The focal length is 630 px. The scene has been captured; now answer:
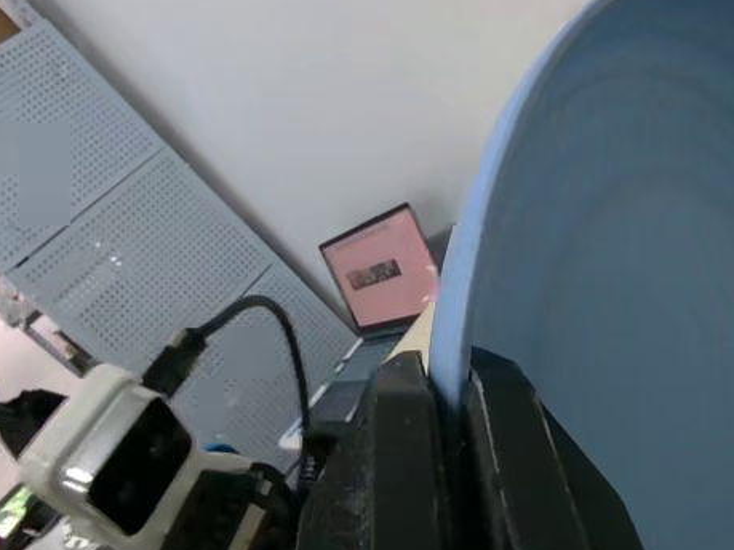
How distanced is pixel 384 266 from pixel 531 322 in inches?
41.58

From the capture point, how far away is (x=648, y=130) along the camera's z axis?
145mm

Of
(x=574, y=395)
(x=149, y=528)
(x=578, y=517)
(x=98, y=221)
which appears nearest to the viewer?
(x=578, y=517)

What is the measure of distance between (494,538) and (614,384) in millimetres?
84

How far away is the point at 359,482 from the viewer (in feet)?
0.221

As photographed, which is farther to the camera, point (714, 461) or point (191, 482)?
point (191, 482)

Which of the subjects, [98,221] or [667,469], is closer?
[667,469]

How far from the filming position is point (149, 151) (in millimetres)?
1252

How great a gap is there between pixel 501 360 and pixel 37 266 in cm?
117.9

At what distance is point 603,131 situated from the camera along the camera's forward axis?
13.6cm

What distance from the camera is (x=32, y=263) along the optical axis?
3.617 feet

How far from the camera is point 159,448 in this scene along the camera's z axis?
20.8 cm

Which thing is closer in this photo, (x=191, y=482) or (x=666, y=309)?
(x=666, y=309)

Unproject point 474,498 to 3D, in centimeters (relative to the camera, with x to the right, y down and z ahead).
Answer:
(1.2, 2.5, 7.0)

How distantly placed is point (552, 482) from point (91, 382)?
18.1 centimetres

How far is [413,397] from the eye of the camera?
0.076 meters

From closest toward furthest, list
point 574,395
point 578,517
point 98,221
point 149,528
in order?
1. point 578,517
2. point 574,395
3. point 149,528
4. point 98,221

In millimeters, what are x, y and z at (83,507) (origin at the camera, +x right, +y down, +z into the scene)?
(-87, 72, 193)

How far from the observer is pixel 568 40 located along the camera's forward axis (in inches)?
4.19

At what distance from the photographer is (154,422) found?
207 millimetres

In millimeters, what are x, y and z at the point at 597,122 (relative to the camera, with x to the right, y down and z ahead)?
(48, -32, 134)
